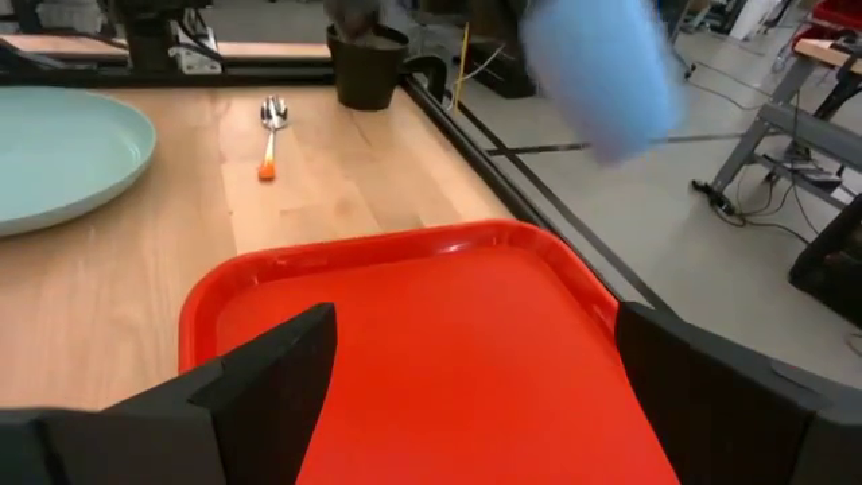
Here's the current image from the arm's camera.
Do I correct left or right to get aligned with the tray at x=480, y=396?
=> Right
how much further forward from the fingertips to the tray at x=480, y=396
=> Approx. 16.5 centimetres
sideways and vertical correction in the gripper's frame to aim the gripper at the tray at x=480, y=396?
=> 2.4 centimetres to the right, 16.3 centimetres down
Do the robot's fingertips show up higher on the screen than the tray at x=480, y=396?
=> Yes
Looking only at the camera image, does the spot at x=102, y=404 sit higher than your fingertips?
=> No
